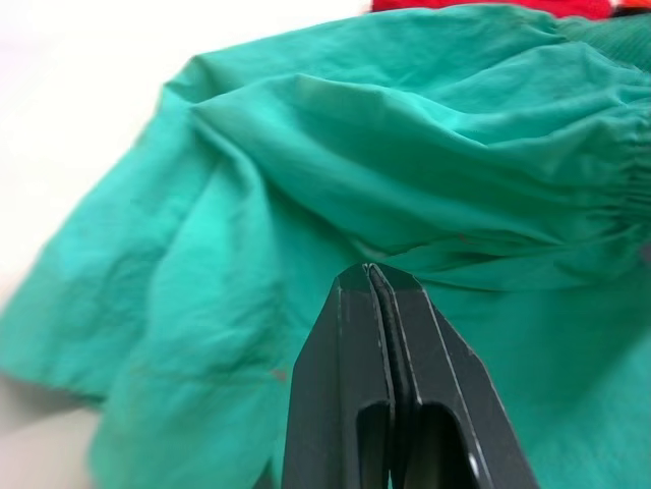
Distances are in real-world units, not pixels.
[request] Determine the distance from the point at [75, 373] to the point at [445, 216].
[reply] Approximately 11.6 centimetres.
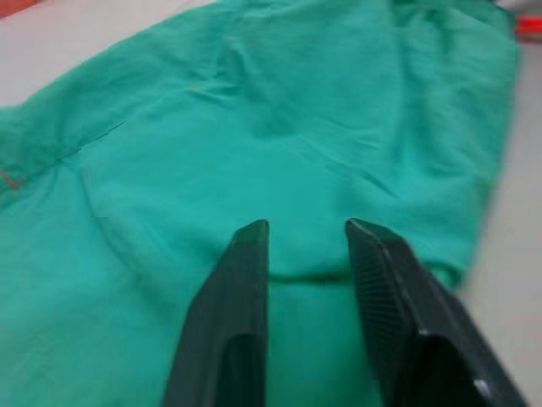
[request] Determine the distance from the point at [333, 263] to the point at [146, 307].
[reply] Approximately 5.8 centimetres.
